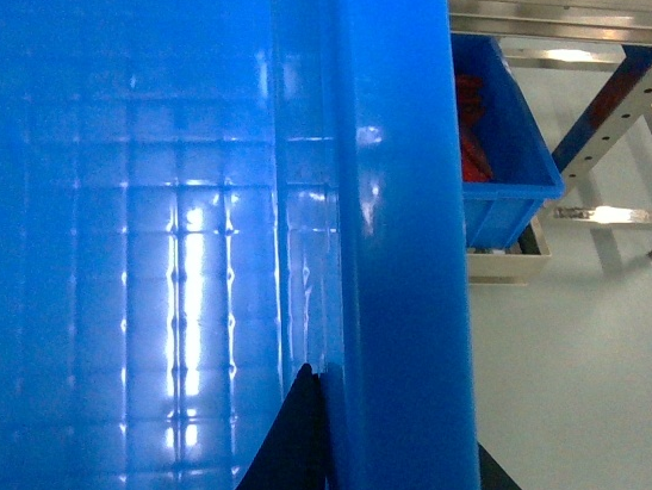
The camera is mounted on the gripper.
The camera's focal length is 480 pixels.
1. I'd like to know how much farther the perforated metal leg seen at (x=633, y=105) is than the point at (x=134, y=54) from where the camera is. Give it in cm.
50.8
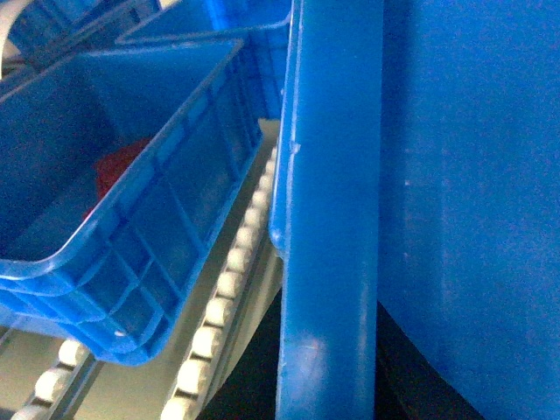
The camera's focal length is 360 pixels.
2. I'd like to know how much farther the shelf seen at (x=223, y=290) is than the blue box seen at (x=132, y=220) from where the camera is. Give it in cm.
10.1
